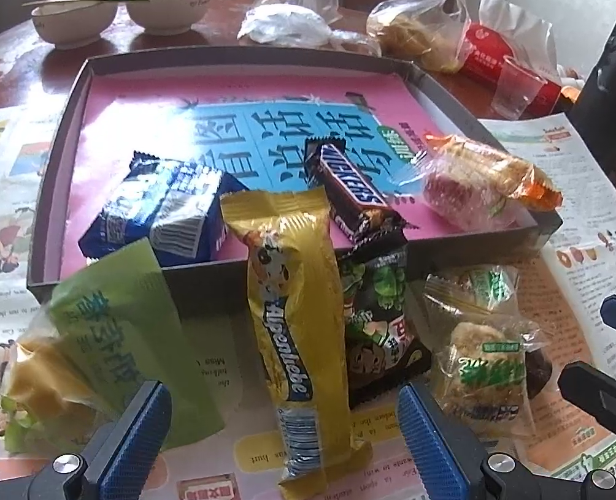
[request] depth check: point (394,311) vs point (388,214), which is farther
[reply] point (388,214)
[request] When you look at this photo, can you tell me which of the two, point (470,238) or the dark green pea pack, is positioned farther away from the camera that took it?
[reply] point (470,238)
[request] Which has more distance from the camera: the dark shallow tray at pixel (75,113) or point (369,450)?
[reply] the dark shallow tray at pixel (75,113)
[request] Locate the blue pack and estimate the distance from the camera (cm).
[reply] (161,217), 15 cm
[request] More than 28 cm between the camera and point (248,450)?
[reply] no
